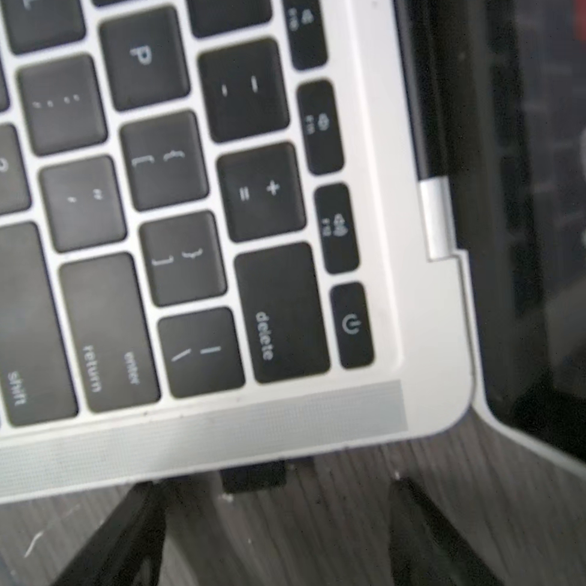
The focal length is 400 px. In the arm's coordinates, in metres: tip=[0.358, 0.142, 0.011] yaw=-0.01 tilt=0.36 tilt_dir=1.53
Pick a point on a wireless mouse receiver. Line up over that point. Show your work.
Wireless mouse receiver: pixel (254, 476)
Spot straight below the gripper: (284, 496)
Error right in the image ≈ -0.007 m
Error up in the image ≈ 0.007 m
Image right, in the arm's axes = (cos(yaw), sin(yaw)) = (cos(-0.01), sin(-0.01)) = (1.000, -0.010)
Image up, in the arm's axes = (-sin(yaw), cos(yaw)) = (0.010, 1.000)
Move = error right × image right + error up × image up = -0.007 × (1.000, -0.010) + 0.007 × (0.010, 1.000) = (-0.007, 0.007) m
New position = tip + move = (0.358, 0.142) + (-0.007, 0.007) = (0.351, 0.149) m
Distance to move = √((-0.007)² + 0.007²) = 0.010 m
Lined up already (within 0.02 m)? 0.010 < 0.02, so yes
